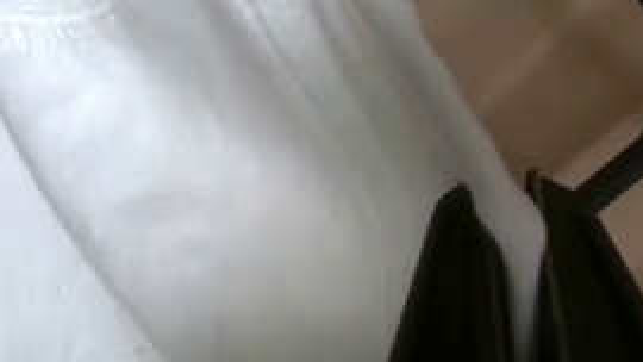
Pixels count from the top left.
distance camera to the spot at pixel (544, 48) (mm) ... 661
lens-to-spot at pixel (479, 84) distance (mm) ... 720
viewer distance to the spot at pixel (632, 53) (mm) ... 602
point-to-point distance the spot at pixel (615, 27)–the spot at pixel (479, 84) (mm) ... 150
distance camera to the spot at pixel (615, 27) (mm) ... 605
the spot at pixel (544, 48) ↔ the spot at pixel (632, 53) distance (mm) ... 83
